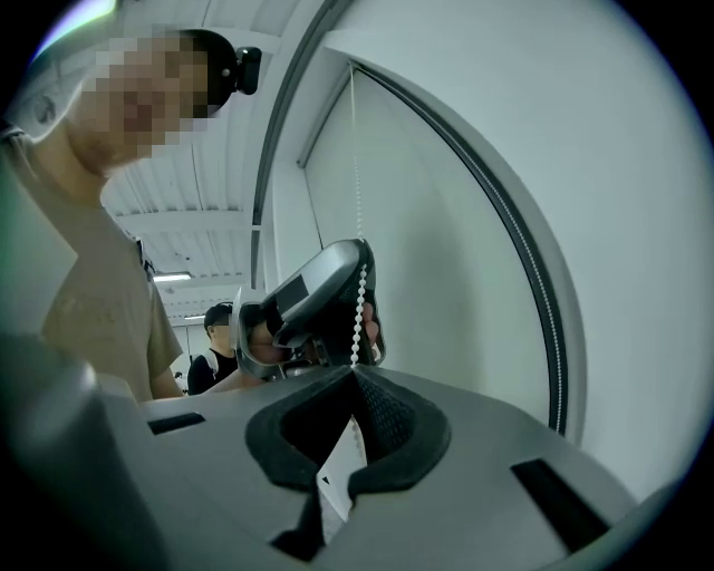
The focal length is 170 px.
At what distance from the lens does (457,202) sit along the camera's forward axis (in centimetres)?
32.7

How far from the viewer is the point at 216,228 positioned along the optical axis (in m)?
1.534

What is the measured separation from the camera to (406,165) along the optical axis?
0.429 m

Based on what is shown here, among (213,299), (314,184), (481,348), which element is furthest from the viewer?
(213,299)

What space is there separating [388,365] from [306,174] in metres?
1.283

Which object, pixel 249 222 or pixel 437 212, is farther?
pixel 249 222

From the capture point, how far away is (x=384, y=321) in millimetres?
537

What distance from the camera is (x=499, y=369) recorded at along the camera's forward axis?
0.876ft

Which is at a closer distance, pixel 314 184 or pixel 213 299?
pixel 314 184

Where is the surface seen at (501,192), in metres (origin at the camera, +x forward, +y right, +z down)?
(0.254, 0.296, -0.187)

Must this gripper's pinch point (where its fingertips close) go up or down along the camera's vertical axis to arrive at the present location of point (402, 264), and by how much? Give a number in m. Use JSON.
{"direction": "up", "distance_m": 0.108}

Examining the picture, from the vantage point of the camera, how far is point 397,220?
1.548 feet

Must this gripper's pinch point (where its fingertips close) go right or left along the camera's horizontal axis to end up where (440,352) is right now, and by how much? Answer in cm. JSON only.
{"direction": "right", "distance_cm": 21.8}

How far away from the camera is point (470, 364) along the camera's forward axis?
322 millimetres

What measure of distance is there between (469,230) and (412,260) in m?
0.163

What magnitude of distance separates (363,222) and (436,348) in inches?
18.94

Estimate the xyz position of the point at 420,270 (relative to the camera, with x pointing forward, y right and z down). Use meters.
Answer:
(0.420, 0.166, -0.036)

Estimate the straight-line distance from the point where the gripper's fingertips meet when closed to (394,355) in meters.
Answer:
0.449

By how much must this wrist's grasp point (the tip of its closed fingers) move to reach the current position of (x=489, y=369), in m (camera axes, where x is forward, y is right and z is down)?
(0.179, 0.295, 0.131)

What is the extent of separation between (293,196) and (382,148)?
2.219 ft

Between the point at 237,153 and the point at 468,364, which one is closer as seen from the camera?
the point at 468,364

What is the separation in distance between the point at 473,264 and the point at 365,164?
0.537 m

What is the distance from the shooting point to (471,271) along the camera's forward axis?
1.044 feet

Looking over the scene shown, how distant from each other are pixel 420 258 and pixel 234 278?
3538 mm

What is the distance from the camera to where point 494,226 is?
0.904ft

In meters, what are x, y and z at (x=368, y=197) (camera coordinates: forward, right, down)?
(0.569, 0.047, -0.312)

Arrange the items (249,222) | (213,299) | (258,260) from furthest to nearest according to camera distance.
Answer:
(213,299) → (258,260) → (249,222)
